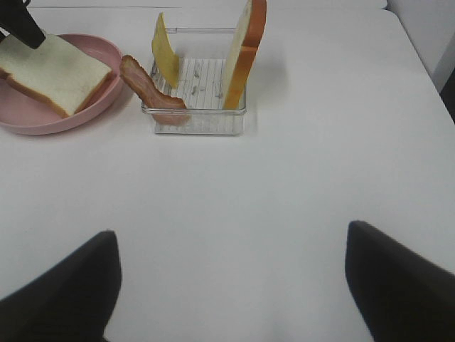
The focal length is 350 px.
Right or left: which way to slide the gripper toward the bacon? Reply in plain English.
To grasp the bacon, the jaws have to slide left.
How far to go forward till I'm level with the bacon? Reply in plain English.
Looking down the gripper's axis, the fingertips are behind the bacon by 34.0 centimeters.
